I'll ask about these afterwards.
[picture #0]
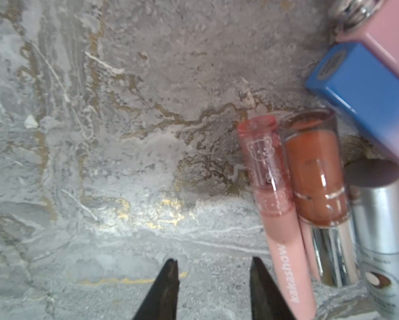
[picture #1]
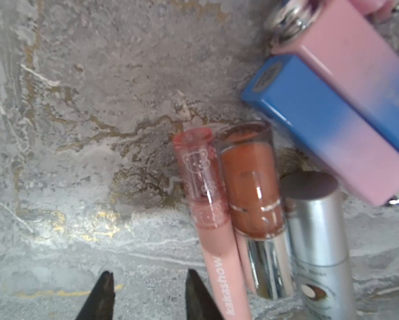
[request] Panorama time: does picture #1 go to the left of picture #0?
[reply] no
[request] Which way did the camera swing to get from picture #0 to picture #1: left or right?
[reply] right
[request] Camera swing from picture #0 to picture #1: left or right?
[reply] right
